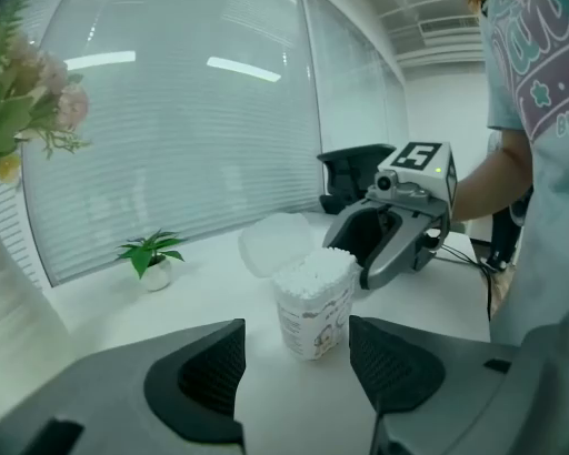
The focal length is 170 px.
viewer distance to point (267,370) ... 106 mm
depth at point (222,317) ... 170 mm
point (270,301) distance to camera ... 193 mm
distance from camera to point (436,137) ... 1633 mm
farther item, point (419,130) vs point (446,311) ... point (419,130)
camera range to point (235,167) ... 530 mm
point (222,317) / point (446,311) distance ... 251 mm
